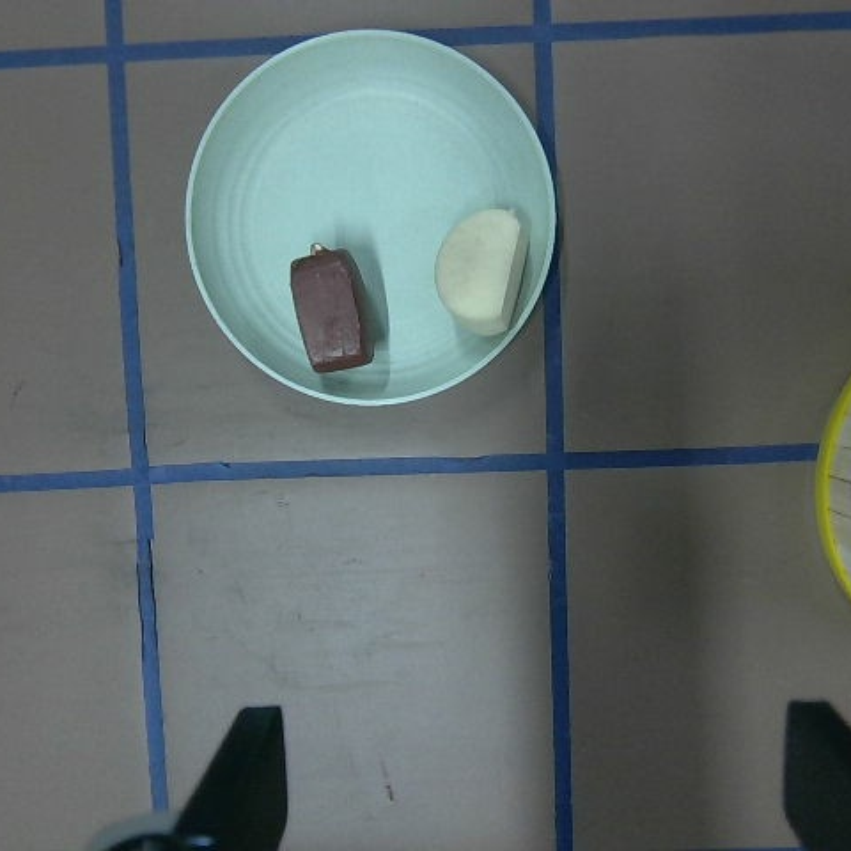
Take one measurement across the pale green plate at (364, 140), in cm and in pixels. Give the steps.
True size ≈ 20.0 cm
Edges: (187, 218), (554, 218)
Apparent size = 554 - 187 = 367 px
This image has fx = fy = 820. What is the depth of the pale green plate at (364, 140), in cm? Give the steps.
Depth = focal length * true size / apparent size = 820 * 20.0 / 367 = 44.7 cm
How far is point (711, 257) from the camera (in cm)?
46.3
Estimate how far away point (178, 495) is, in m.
0.481
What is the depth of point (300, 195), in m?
0.465
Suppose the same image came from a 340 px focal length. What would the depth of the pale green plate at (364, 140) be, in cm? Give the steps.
Depth = focal length * true size / apparent size = 340 * 20.0 / 367 = 18.5 cm
